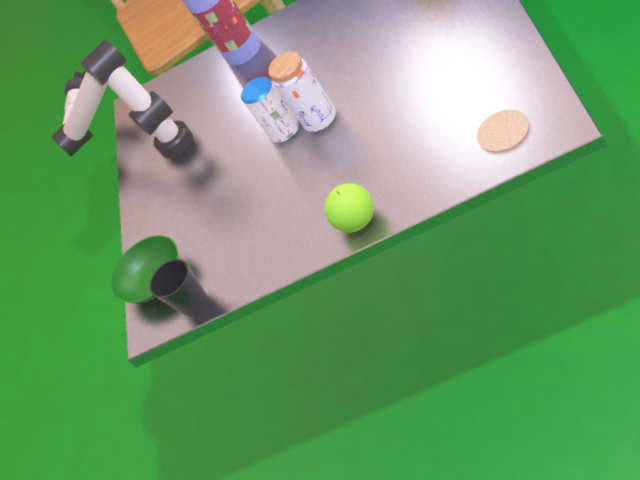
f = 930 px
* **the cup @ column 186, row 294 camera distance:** 1.59 m
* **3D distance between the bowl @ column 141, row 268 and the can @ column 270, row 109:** 0.39 m
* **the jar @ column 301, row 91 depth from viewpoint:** 1.70 m
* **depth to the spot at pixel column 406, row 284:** 2.35 m
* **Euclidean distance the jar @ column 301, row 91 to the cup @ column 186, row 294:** 0.42 m
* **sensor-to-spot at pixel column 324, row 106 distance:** 1.74 m
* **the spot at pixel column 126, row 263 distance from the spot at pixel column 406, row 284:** 0.83 m
